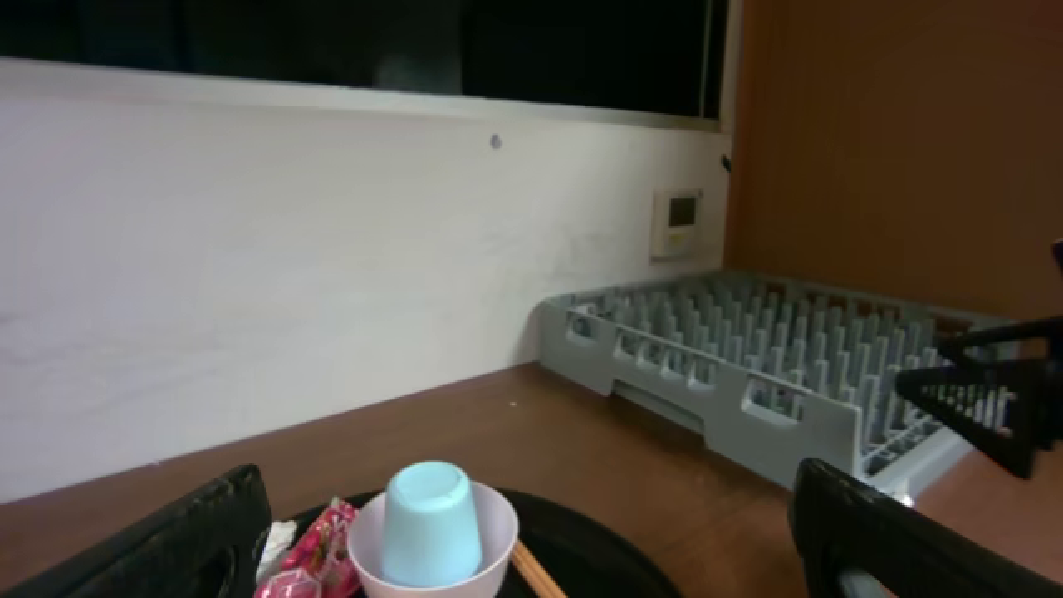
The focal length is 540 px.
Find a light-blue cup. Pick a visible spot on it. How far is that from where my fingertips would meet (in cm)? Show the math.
Where the fingertips would meet: pixel (527, 491), depth ≈ 9.5 cm
Light-blue cup: pixel (434, 555), depth ≈ 35.2 cm
Forward = object depth − fingertip depth = 35.2 − 9.5 = 25.7 cm
Right of the fingertips ≈ -6.4 cm
Down from the fingertips ≈ 13.4 cm
Straight-line distance = √(forward² + right² + down²) = √(25.7² + (-6.4)² + 13.4²) = 29.7 cm
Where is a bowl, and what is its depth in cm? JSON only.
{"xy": [495, 515], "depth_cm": 40.8}
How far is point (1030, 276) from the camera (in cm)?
75.4
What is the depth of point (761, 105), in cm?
105.1
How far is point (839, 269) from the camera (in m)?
0.963
